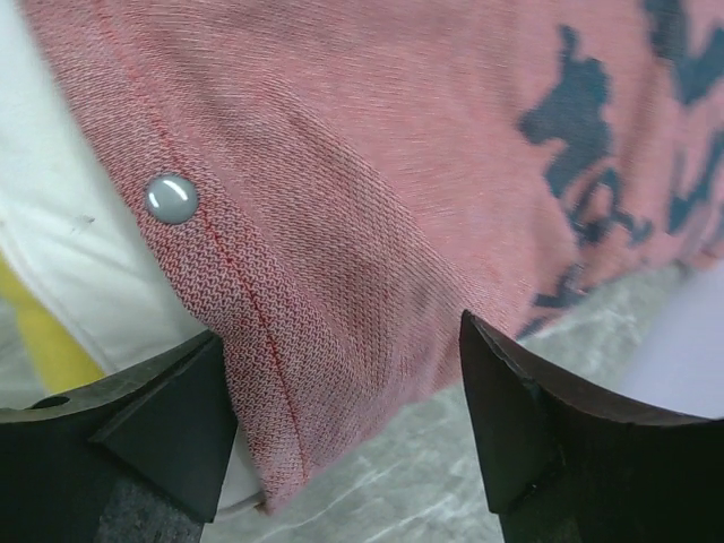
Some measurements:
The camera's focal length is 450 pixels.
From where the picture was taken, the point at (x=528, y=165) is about 21.8 cm away.
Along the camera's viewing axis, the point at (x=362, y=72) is 15.5 cm out.
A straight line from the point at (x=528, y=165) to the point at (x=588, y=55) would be 7.6 cm long.
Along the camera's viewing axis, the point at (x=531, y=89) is 21.4 cm out.
